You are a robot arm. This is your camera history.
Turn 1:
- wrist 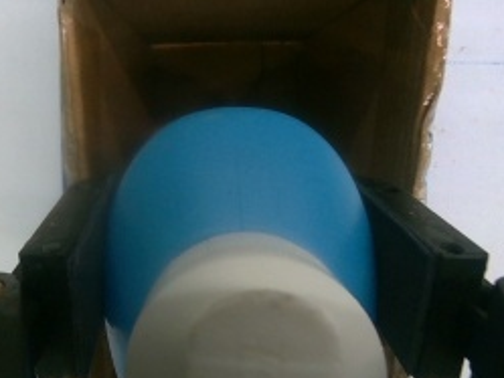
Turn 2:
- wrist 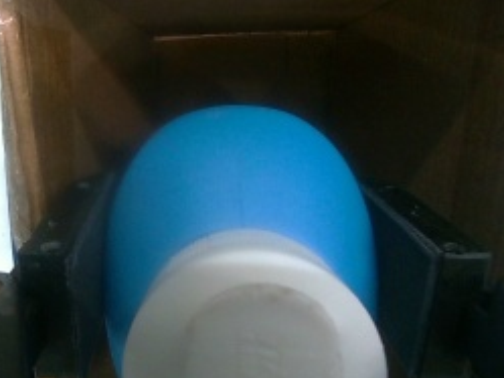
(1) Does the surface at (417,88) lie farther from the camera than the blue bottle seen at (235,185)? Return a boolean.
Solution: true
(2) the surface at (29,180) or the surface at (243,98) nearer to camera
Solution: the surface at (29,180)
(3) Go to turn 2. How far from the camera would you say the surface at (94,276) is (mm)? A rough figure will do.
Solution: 80 mm
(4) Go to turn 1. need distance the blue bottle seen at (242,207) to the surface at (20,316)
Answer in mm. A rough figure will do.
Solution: 39 mm
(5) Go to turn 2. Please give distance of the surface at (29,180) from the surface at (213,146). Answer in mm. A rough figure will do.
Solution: 36 mm
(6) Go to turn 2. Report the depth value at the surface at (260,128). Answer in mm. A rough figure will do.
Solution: 93 mm
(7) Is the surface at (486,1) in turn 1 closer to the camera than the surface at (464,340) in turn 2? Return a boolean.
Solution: false
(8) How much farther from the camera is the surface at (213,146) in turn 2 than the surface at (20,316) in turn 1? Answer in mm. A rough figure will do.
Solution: 30 mm
